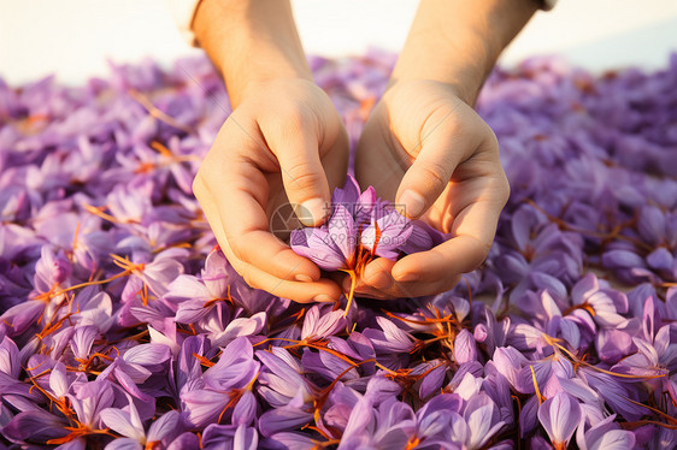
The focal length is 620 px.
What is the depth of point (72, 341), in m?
0.36
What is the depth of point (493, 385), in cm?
34.2
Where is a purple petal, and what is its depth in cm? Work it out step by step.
Location: (560, 418)
Opposite edges: (557, 444), (561, 392)
Span in the image = sqrt((561 - 557)^2 + (444 - 392)^2) = 52 px
True span: about 2.7 cm
Distance from the camera = focal length * true span / span in the image = 620 * 2.7 / 52 = 32.2 cm
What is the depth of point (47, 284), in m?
0.41
